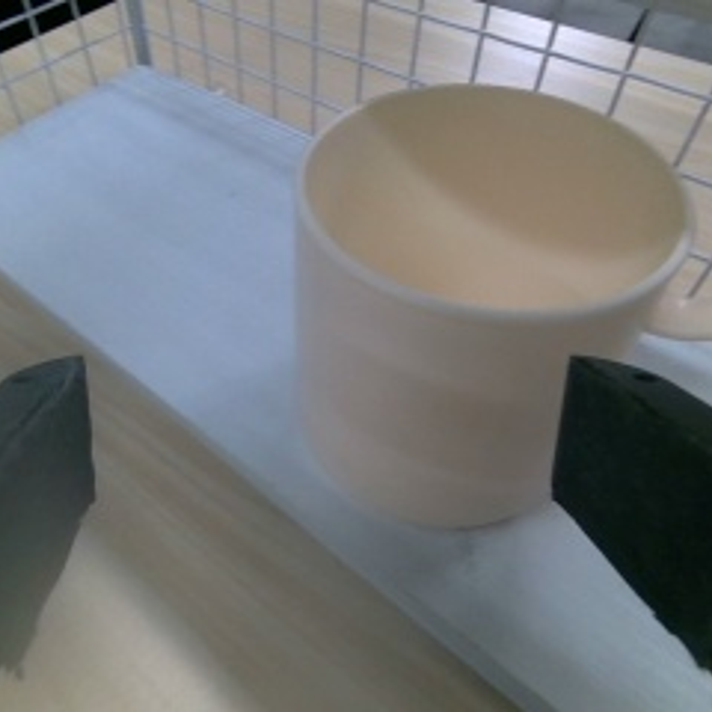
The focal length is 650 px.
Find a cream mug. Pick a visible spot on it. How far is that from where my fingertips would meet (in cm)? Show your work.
Where the fingertips would meet: at (316, 392), depth ≈ 11.2 cm
Cream mug: at (496, 223), depth ≈ 17.9 cm
Ahead = object depth − fingertip depth = 17.9 − 11.2 = 6.7 cm
Right of the fingertips ≈ 5.6 cm
Down from the fingertips ≈ -4.3 cm
Total distance = √(ahead² + right² + down²) = √(6.7² + 5.6² + (-4.3)²) = 9.7 cm
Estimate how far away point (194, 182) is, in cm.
29.9
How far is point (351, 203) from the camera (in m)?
0.171
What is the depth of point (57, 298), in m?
0.253
